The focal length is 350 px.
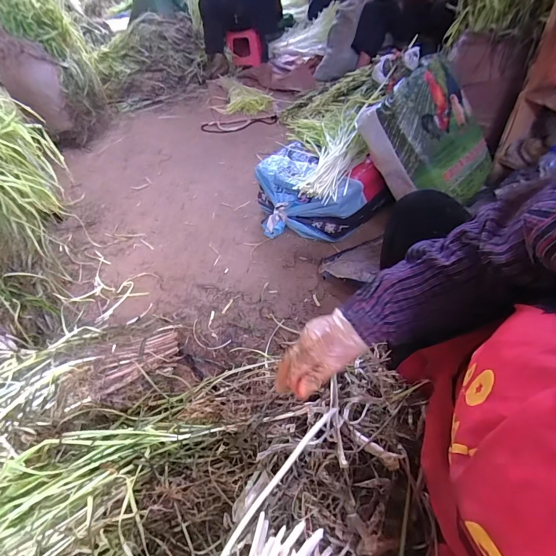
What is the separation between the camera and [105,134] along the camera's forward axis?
5.789ft

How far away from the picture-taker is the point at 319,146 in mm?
1263

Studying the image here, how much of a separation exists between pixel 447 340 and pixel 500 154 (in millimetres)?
1207

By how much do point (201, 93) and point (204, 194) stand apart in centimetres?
124.9

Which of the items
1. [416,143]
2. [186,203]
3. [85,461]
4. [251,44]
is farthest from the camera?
[251,44]

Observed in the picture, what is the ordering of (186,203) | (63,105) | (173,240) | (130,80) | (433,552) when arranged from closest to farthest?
(433,552) → (173,240) → (186,203) → (63,105) → (130,80)

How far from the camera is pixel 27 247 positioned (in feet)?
2.742

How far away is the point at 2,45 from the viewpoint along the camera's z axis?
1.460 m

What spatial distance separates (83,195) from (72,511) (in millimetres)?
1212

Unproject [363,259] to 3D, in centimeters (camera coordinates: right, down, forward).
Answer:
(25.9, -5.7, 105.7)

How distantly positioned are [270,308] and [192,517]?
51.5 cm

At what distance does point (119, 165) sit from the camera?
159.6cm

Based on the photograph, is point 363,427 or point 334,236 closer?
point 363,427

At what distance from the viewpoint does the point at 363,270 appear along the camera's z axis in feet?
3.342

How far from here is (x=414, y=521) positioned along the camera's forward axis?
19.29 inches

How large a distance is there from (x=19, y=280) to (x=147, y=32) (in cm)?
202.9

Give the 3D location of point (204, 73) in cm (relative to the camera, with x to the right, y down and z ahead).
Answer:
(-50.1, -139.8, 238.4)

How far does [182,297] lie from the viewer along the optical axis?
3.230ft

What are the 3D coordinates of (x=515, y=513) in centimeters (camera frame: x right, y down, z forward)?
(13.2, 13.1, 19.4)

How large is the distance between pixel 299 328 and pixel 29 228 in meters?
0.691

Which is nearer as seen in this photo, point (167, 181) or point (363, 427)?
point (363, 427)

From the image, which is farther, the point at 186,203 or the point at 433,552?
the point at 186,203

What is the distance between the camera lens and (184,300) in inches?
38.30
